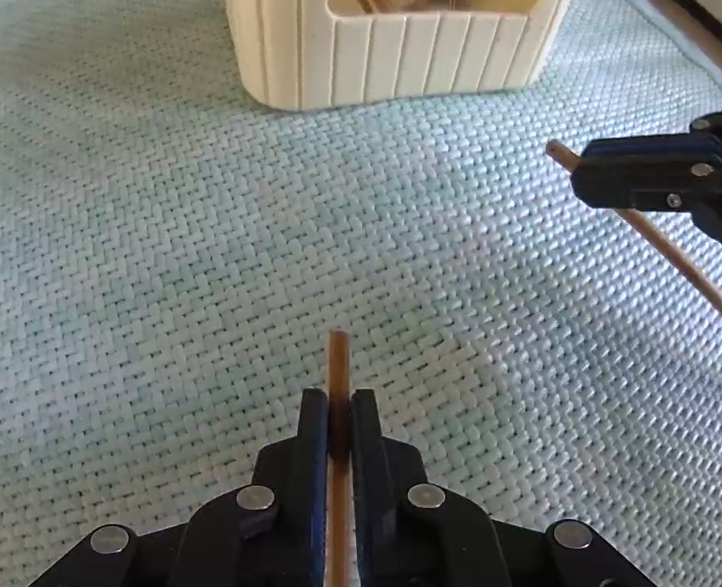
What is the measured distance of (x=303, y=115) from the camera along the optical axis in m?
0.201

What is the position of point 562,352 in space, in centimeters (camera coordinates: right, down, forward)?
(7.3, 2.2, 16.0)

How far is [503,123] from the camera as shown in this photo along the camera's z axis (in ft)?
0.678

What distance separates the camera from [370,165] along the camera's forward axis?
18.6 cm

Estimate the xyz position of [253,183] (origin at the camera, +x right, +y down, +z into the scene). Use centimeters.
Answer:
(-4.2, -4.3, 18.0)

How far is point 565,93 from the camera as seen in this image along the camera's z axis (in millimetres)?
228

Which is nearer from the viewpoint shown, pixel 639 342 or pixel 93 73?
pixel 639 342

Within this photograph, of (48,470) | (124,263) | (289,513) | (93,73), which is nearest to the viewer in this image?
(289,513)

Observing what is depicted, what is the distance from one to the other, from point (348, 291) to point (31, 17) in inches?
12.34

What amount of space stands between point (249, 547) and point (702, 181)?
12.8cm

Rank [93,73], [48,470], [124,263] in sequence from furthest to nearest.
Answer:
[93,73]
[124,263]
[48,470]

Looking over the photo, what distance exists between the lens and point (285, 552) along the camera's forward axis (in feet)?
0.232

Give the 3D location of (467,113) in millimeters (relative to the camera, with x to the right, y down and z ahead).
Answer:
(51, -83, 207)

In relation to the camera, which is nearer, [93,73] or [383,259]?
[383,259]

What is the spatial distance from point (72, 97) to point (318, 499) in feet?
0.755

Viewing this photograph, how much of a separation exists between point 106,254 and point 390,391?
0.116 meters

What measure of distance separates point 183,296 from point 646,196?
0.153 meters

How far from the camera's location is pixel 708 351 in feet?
0.545

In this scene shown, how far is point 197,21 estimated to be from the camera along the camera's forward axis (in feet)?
0.764

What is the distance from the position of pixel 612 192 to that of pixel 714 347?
10.4 cm

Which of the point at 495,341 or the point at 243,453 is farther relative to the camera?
the point at 495,341

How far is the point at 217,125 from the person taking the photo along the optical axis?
195 mm

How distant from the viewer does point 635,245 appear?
0.186 metres
